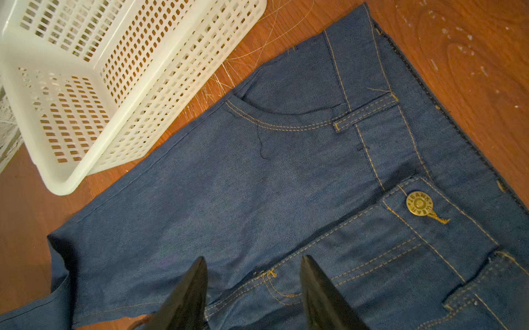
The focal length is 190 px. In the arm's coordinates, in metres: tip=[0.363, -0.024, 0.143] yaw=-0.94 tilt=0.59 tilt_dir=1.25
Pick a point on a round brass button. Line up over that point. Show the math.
Round brass button: at (419, 203)
Spot straight below the gripper: (291, 209)
Gap right in the picture ≈ 0.113 m
Gap up in the picture ≈ 0.016 m
Picture right, in the arm's axes = (cos(yaw), sin(yaw)) = (cos(-0.94), sin(-0.94)) = (0.590, -0.808)
Picture up, in the arm's axes = (-sin(yaw), cos(yaw)) = (0.808, 0.590)
Move = gap right × picture right + gap up × picture up = 0.113 × (0.590, -0.808) + 0.016 × (0.808, 0.590) = (0.080, -0.082) m
New position = tip + move = (0.363, -0.024) + (0.080, -0.082) = (0.443, -0.106) m
Length of the move = √(0.080² + (-0.082)²) = 0.115 m
Lined up before moving (within 0.02 m)? 0.115 ≥ 0.02, so no
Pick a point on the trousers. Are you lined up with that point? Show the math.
Trousers: at (328, 164)
Spot straight below the gripper: (291, 209)
Gap right in the picture ≈ 0.038 m
Gap up in the picture ≈ 0.047 m
Picture right, in the arm's axes = (cos(yaw), sin(yaw)) = (cos(-0.94), sin(-0.94)) = (0.590, -0.808)
Picture up, in the arm's axes = (-sin(yaw), cos(yaw)) = (0.808, 0.590)
Move = gap right × picture right + gap up × picture up = 0.038 × (0.590, -0.808) + 0.047 × (0.808, 0.590) = (0.060, -0.003) m
New position = tip + move = (0.363, -0.024) + (0.060, -0.003) = (0.423, -0.027) m
Length of the move = √(0.060² + (-0.003)²) = 0.060 m
Lined up (within 0.02 m)? 0.060 ≥ 0.02, so no
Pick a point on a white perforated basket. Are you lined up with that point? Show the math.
White perforated basket: at (105, 65)
Spot straight below the gripper: (291, 209)
Gap right in the picture ≈ -0.326 m
Gap up in the picture ≈ 0.210 m
Picture right, in the arm's axes = (cos(yaw), sin(yaw)) = (cos(-0.94), sin(-0.94)) = (0.590, -0.808)
Picture up, in the arm's axes = (-sin(yaw), cos(yaw)) = (0.808, 0.590)
Move = gap right × picture right + gap up × picture up = -0.326 × (0.590, -0.808) + 0.210 × (0.808, 0.590) = (-0.023, 0.387) m
New position = tip + move = (0.363, -0.024) + (-0.023, 0.387) = (0.340, 0.363) m
Length of the move = √((-0.023)² + 0.387²) = 0.388 m
Lined up (within 0.02 m)? 0.388 ≥ 0.02, so no
